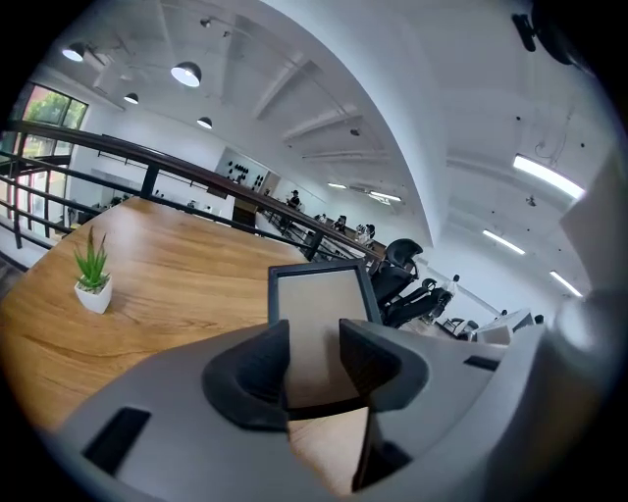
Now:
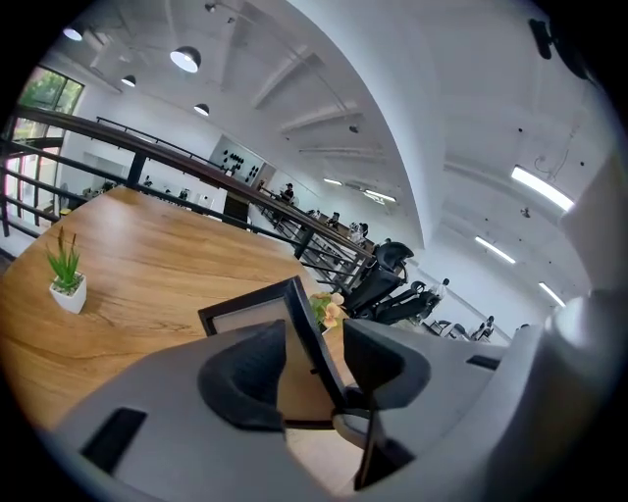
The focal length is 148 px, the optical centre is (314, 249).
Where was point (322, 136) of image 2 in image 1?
[323, 142]
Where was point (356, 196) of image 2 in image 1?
[361, 198]
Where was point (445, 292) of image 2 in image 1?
[456, 289]
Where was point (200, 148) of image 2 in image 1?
[205, 160]
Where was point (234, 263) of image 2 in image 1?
[251, 265]
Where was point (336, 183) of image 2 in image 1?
[340, 187]
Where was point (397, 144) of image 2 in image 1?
[399, 144]
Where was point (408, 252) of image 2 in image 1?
[418, 248]
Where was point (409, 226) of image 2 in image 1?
[416, 225]
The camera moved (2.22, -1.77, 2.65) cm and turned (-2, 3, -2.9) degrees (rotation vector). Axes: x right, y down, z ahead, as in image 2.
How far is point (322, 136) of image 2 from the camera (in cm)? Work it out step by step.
Same point in image 1: (323, 142)
Lens distortion: too large to triangulate
Estimated depth ≈ 382.2 cm
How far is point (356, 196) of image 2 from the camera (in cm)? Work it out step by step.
Same point in image 1: (361, 198)
Lens distortion: small
Without the rotation = (361, 198) rotated by (2, -3, 2.9) degrees = (356, 195)
Disparity in y = 195 − 196 = -1 px, too small to triangulate
Estimated depth ≈ 532.9 cm
